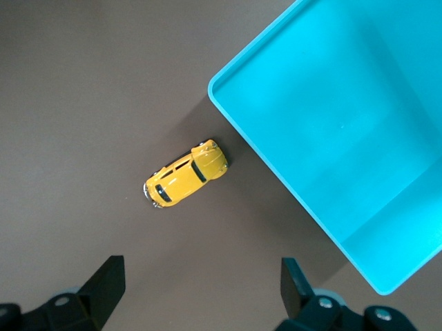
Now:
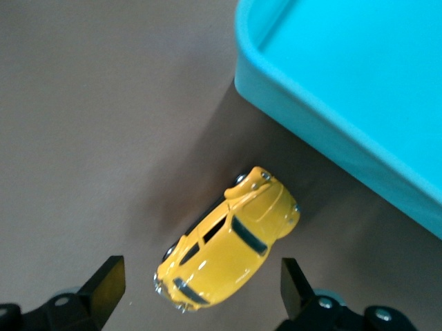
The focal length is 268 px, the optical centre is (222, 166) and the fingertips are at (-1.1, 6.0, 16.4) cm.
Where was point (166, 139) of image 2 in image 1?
[166, 113]
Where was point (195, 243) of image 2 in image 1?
[170, 170]
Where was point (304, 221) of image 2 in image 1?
[230, 173]
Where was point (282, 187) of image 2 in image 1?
[221, 153]
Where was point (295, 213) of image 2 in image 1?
[225, 167]
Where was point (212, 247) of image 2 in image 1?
[179, 173]
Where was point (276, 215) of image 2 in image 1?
[214, 165]
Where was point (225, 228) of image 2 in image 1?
[187, 165]
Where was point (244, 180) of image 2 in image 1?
[202, 144]
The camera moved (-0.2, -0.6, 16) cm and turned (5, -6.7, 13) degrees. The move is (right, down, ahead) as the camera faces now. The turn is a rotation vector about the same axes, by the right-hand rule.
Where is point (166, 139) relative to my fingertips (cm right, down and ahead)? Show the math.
Same point in image 1: (166, 113)
Lens distortion: small
Without the rotation = (166, 113) rotated by (-5, 6.7, -13) degrees = (191, 148)
Shift in x = 191 - 166 = 25 px
Pixels from centre = 191 - 222 = -31 px
Depth = (focal length · move right - pixels from centre · move ahead) / shift = (268 · (-0.2) - (-31) · 16) / 25 = (-53.6 - (-496)) / 25 = 442.4 / 25 = 17.7 cm
Right of the camera = (x - centre x) · depth / focal length = (166 - 222) · 17.7 / 268 = -3.7 cm
Down from the camera = (y - centre y) · depth / focal length = (139 - 166) · 17.7 / 268 = -1.8 cm
From the fingertips = (right, down, depth) - fingertips = (-3.7, -1.8, 17.7) - (-1.1, 6.0, 16.4) = (-2.6, -7.8, 1.3) cm
Between the fingers? no
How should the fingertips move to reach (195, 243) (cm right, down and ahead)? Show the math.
Same point in image 1: (170, 170)
Lens distortion: small
Without the rotation = (170, 170) rotated by (-5, 6.7, -13) degrees = (206, 201)
Shift in y = 201 - 243 = -42 px
Pixels from centre = 201 - 166 = 35 px
Depth = (focal length · move down - pixels from centre · move ahead) / shift = (268 · (-0.6) - 35 · 16) / (-42) = (-160.8 - 560) / (-42) = -720.8 / (-42) = 17.2 cm
Right of the camera = (x - centre x) · depth / focal length = (195 - 222) · 17.2 / 268 = -1.7 cm
Down from the camera = (y - centre y) · depth / focal length = (243 - 166) · 17.2 / 268 = 4.9 cm
From the fingertips = (right, down, depth) - fingertips = (-1.7, 4.9, 17.2) - (-1.1, 6.0, 16.4) = (-0.6, -1.1, 0.8) cm
Between the fingers? maybe
